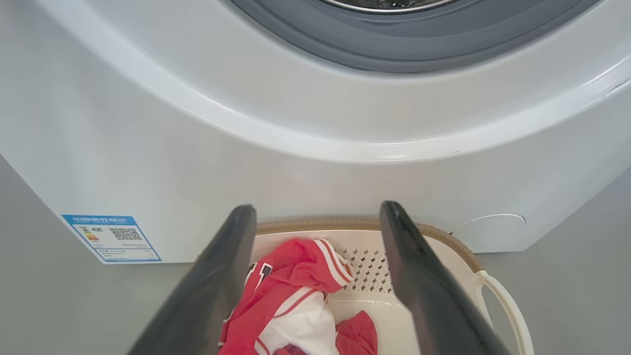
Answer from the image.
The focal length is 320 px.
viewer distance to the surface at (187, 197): 0.296 m
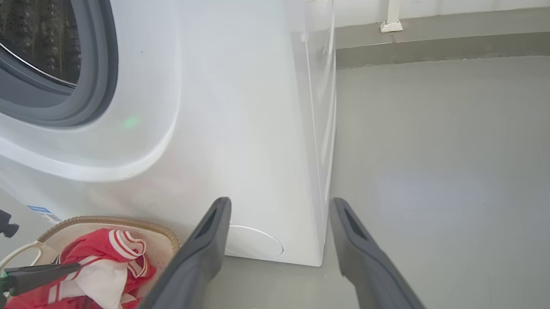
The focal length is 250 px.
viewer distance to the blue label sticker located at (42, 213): 0.455 m
